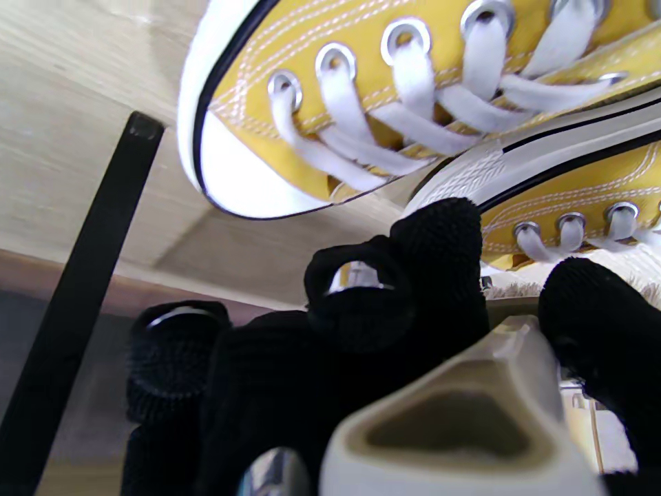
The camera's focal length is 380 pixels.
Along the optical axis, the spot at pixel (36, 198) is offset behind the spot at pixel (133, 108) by 0.07 m.
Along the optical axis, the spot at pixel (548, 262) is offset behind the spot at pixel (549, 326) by 0.09 m.
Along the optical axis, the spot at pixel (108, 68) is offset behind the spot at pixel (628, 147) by 0.03 m.
